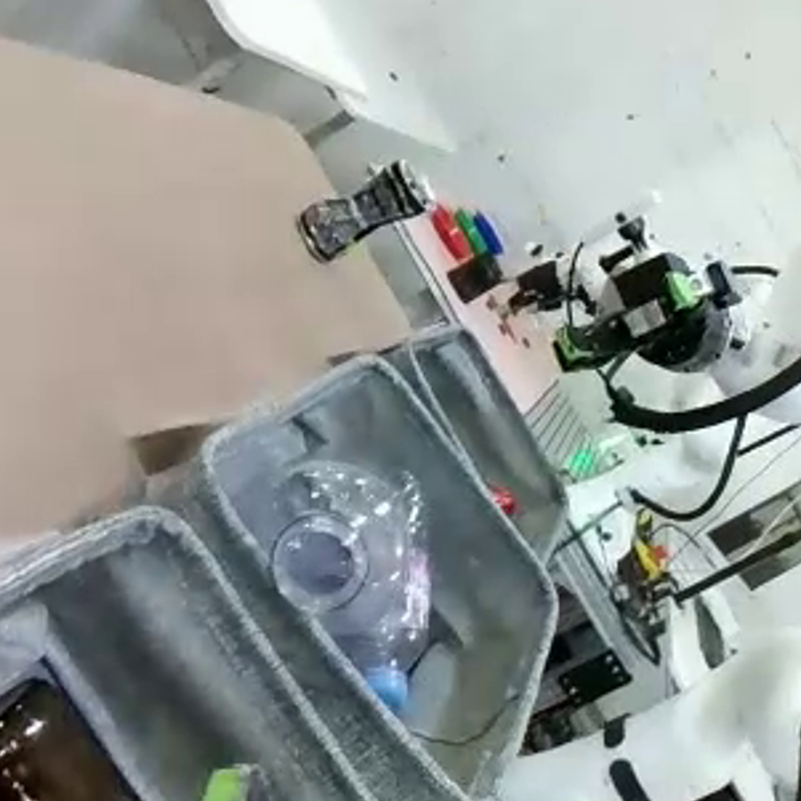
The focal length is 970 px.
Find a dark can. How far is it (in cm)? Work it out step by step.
Location: (365, 214)
Edges: (305, 239), (423, 178)
Apparent size = √((423 − 305)² + (239 − 178)²) = 133 px
Real size ≈ 13.0 cm
Distance = focal length × real size ÷ apparent size = 970 × 13.0 ÷ 133 = 94.8 cm
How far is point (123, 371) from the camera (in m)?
0.53
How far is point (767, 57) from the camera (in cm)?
306.5
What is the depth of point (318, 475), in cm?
66.5
